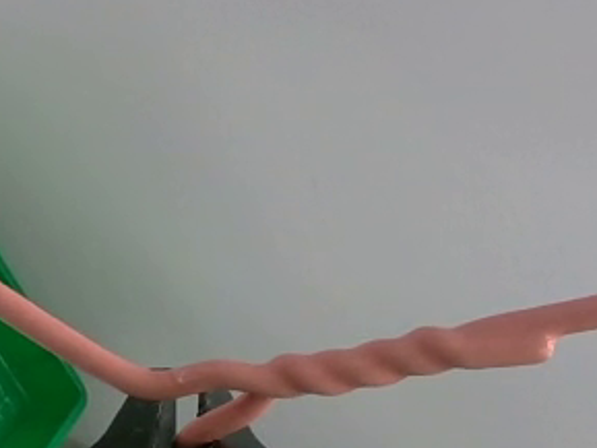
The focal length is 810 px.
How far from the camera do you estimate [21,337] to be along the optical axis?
76.5 cm

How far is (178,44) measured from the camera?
0.688 m

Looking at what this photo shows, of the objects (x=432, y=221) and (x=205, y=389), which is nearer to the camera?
(x=205, y=389)

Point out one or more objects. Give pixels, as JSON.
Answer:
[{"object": "hanger", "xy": [374, 366]}]

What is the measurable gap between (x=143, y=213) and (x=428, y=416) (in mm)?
339

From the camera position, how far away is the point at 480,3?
651 millimetres

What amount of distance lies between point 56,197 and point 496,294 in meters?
0.411

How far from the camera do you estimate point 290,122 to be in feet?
2.296

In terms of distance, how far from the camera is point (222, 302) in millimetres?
768

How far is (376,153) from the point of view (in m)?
0.701

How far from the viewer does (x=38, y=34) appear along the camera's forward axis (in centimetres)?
69.8

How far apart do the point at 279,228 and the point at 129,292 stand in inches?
6.56

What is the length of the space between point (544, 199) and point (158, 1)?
35.8 cm

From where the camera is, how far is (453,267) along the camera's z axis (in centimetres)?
72.8

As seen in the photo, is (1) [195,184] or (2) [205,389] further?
(1) [195,184]

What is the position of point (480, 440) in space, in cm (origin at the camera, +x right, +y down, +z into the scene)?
(17.5, 21.2, 80.3)

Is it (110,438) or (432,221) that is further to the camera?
(432,221)

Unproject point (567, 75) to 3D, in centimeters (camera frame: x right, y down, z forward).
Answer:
(20.2, -11.2, 66.2)
